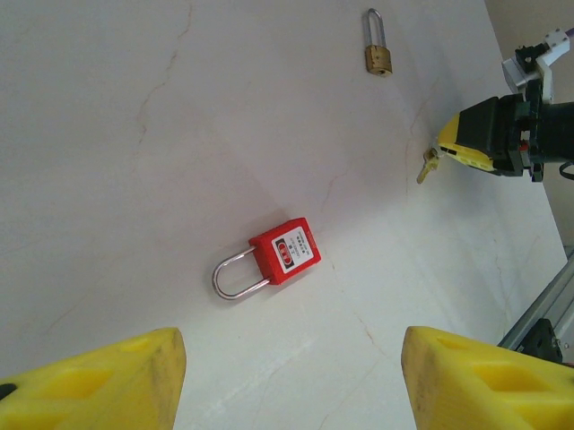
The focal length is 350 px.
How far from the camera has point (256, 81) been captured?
296 millimetres

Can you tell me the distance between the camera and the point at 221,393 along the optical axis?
24.7 cm

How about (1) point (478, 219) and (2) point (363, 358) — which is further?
(1) point (478, 219)

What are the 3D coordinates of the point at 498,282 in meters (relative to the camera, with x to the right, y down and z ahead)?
(0.272, 0.088, 0.451)

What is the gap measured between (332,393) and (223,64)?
28.7 centimetres

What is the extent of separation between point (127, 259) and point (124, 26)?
162 mm

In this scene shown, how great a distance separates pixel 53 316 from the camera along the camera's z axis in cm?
20.2

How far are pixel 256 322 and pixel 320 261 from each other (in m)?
0.08

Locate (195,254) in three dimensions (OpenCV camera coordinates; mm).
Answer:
(-65, 29, 251)

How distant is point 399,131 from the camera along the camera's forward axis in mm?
386

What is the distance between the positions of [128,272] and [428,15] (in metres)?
0.46

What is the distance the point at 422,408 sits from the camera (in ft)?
0.27

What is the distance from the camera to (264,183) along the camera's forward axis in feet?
0.94

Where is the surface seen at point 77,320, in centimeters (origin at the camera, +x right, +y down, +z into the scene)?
(-12.5, 6.3, 20.8)

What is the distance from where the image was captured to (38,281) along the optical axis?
7.91 inches

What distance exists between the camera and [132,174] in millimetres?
235

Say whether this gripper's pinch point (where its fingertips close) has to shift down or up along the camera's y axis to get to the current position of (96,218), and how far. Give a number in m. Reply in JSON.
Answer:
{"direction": "up", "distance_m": 0.033}

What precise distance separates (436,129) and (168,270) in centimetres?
34.8

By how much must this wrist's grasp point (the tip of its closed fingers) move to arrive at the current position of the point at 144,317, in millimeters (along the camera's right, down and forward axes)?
(-94, 32, 134)

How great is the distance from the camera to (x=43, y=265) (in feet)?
0.67

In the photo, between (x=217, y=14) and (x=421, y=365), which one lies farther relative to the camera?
(x=217, y=14)

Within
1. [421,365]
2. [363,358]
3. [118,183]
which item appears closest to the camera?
[421,365]

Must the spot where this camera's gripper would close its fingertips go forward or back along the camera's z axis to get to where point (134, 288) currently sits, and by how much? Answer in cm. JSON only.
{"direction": "forward", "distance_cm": 13.4}

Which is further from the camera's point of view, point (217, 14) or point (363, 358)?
point (363, 358)

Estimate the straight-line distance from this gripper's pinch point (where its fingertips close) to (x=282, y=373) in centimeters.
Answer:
20.2

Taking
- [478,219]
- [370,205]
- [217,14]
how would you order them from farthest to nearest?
[478,219] > [370,205] > [217,14]

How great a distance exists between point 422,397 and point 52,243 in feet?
0.70
